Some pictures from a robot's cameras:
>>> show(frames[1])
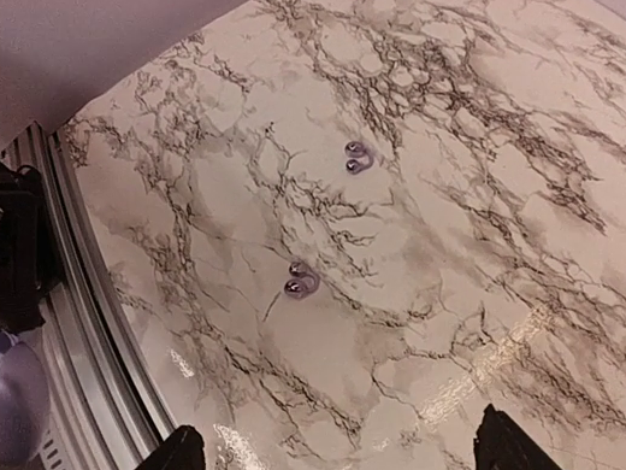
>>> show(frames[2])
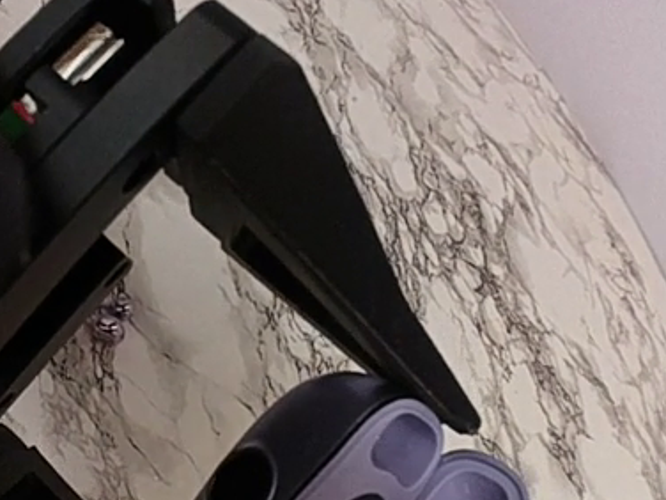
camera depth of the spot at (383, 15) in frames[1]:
0.47 meters
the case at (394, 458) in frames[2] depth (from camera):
0.11 meters
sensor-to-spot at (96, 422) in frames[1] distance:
0.32 meters
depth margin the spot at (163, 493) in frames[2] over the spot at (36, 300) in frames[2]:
0.20 meters
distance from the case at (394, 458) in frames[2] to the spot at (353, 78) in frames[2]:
0.45 meters
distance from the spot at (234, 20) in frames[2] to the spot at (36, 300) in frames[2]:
0.05 meters
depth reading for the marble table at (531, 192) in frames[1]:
0.33 meters
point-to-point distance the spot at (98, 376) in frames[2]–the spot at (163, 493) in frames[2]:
0.07 meters
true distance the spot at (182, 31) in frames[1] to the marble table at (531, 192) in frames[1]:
0.53 meters
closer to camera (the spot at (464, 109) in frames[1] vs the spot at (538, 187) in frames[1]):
the spot at (538, 187) in frames[1]
